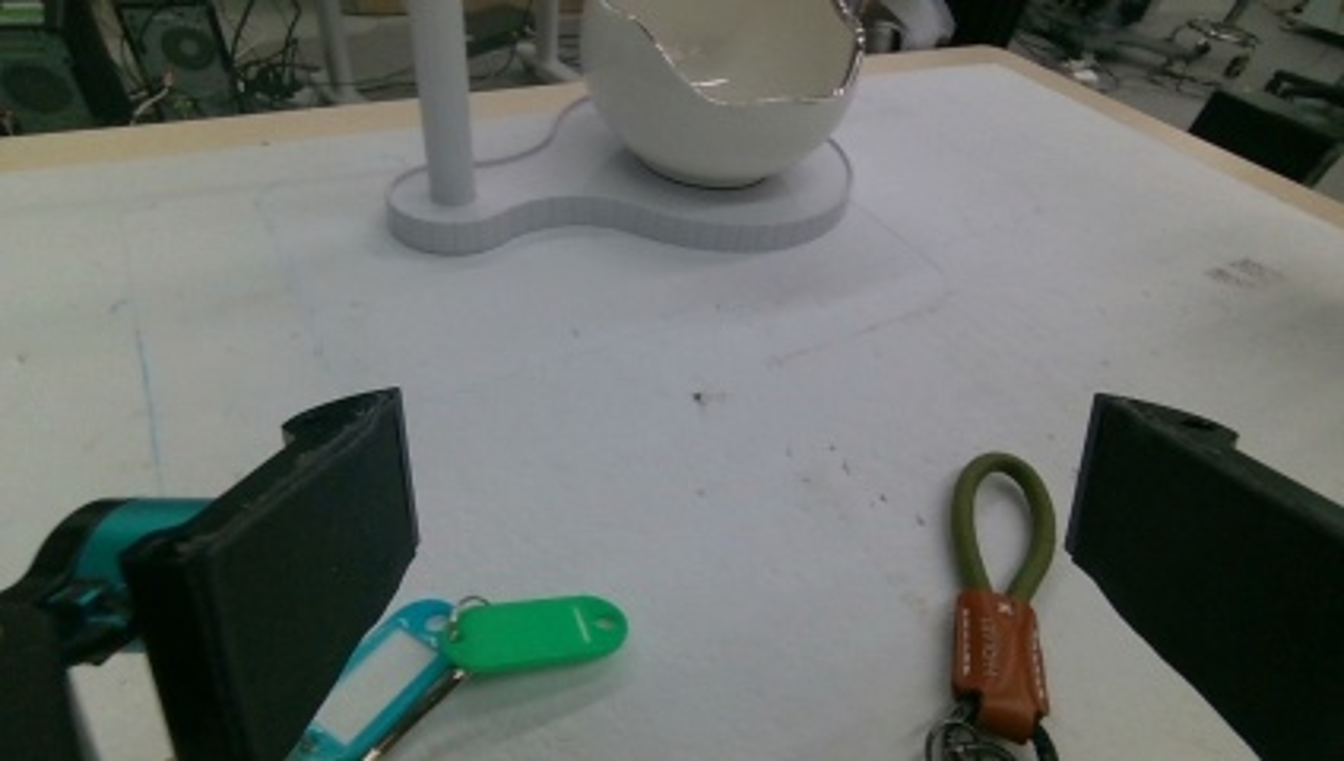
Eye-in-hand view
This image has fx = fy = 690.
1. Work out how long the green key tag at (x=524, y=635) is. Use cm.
4.7 cm
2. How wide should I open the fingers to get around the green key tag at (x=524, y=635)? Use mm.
18 mm
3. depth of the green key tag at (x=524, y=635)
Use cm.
17.4 cm
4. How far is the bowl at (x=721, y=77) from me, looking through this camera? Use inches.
14.8 in
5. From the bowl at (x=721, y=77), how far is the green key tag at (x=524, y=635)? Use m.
0.312 m
